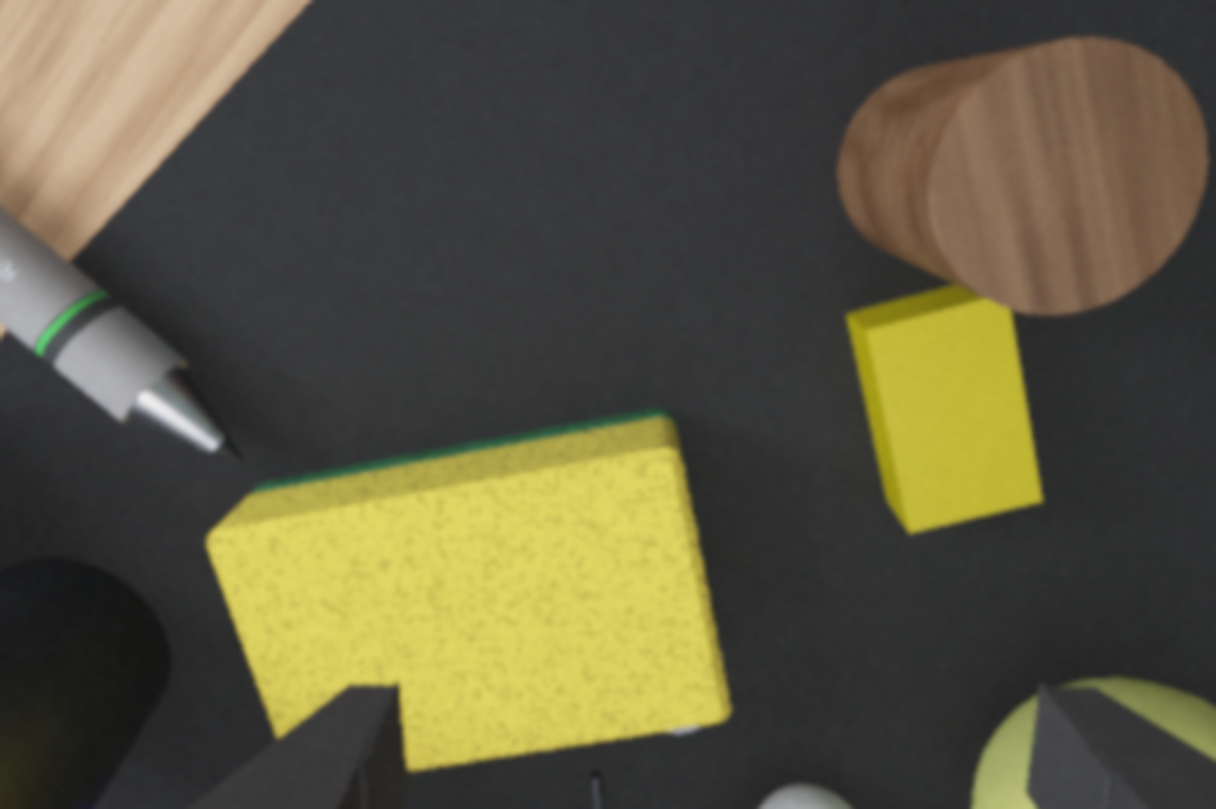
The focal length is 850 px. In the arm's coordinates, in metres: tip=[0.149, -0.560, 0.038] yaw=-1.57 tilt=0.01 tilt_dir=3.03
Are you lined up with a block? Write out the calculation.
Block: at (945, 406)
Going straight down, the gripper lands at: (677, 484)
Gap right in the picture: about 0.056 m
Gap up in the picture: about 0.012 m
Picture right, in the arm's axes = (cos(yaw), sin(yaw)) = (cos(-1.57), sin(-1.57)) = (0.001, -1.000)
Picture up, in the arm's axes = (-sin(yaw), cos(yaw)) = (1.000, 0.001)
Move = gap right * picture right + gap up * picture up = 0.056 * (0.001, -1.000) + 0.012 * (1.000, 0.001) = (0.012, -0.056) m
New position = tip + move = (0.149, -0.560) + (0.012, -0.056) = (0.161, -0.616) m
Distance to move = sqrt(0.012^2 + (-0.056)^2) = 0.057 m
Lined up (within 0.02 m)? 0.057 >= 0.02, so no
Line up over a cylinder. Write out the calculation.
Cylinder: at (1029, 171)
Going straight down, the gripper lands at: (677, 484)
Gap right in the picture: about 0.049 m
Gap up in the picture: about 0.062 m
Picture right, in the arm's axes = (cos(yaw), sin(yaw)) = (cos(-1.57), sin(-1.57)) = (0.001, -1.000)
Picture up, in the arm's axes = (-sin(yaw), cos(yaw)) = (1.000, 0.001)
Move = gap right * picture right + gap up * picture up = 0.049 * (0.001, -1.000) + 0.062 * (1.000, 0.001) = (0.062, -0.049) m
New position = tip + move = (0.149, -0.560) + (0.062, -0.049) = (0.211, -0.609) m
Distance to move = sqrt(0.062^2 + (-0.049)^2) = 0.079 m
Already lined up (within 0.02 m)? 0.079 >= 0.02, so no
